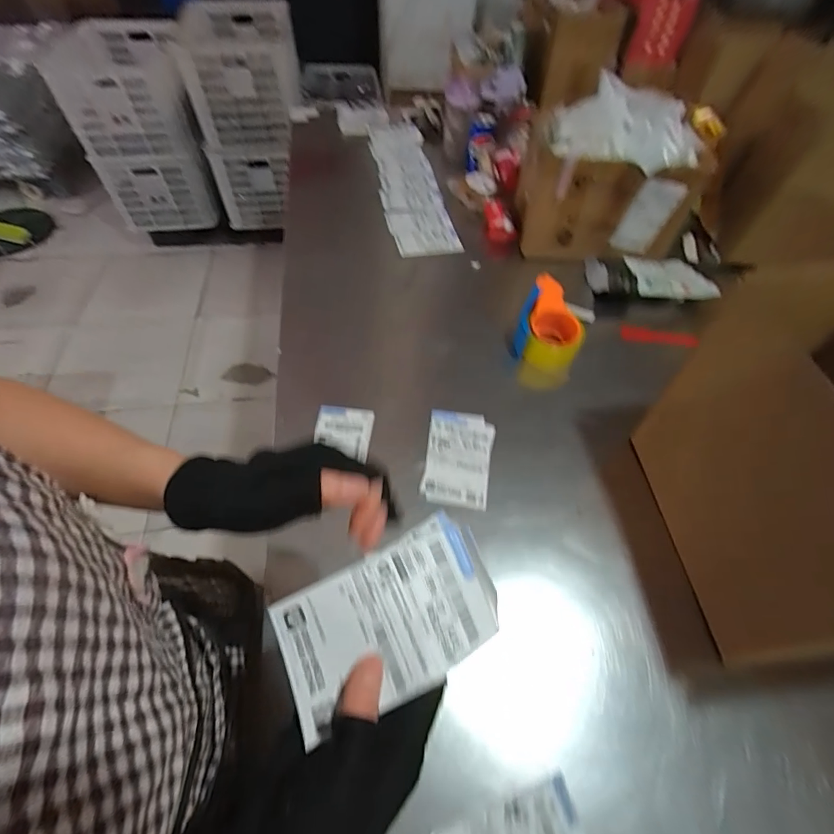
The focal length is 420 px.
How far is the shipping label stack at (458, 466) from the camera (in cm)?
58.5
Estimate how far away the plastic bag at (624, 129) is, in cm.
71.0
